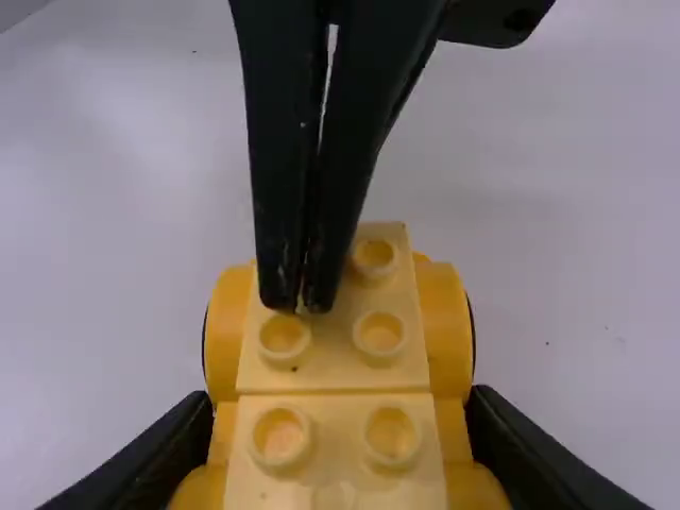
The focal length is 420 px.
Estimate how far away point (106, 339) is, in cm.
12.4
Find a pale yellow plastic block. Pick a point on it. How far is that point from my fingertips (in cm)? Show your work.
Where the fingertips would meet: at (344, 412), depth ≈ 9.5 cm
Pale yellow plastic block: at (310, 452), depth ≈ 6.1 cm
Forward = object depth − fingertip depth = 6.1 − 9.5 = -3.4 cm
Right of the fingertips ≈ -0.5 cm
Down from the fingertips ≈ -0.6 cm
Straight-line distance = √(forward² + right² + down²) = √((-3.4)² + (-0.5)² + (-0.6)²) = 3.5 cm
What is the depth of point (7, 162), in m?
0.18
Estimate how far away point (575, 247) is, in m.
0.14
